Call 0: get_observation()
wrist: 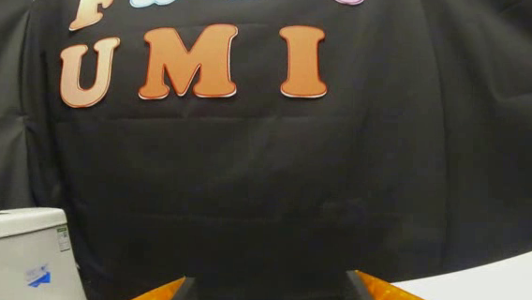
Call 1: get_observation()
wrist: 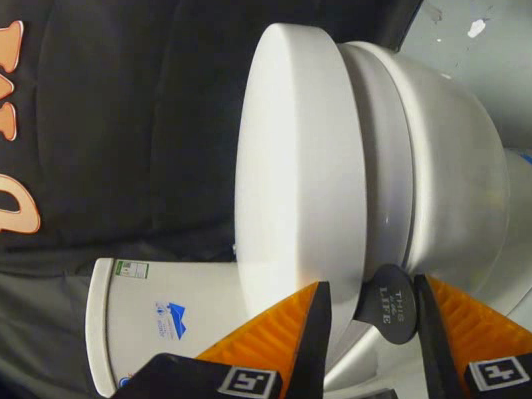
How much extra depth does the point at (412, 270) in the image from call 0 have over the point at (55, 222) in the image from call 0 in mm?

473

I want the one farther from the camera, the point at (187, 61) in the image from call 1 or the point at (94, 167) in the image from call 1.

point at (94, 167) in the image from call 1

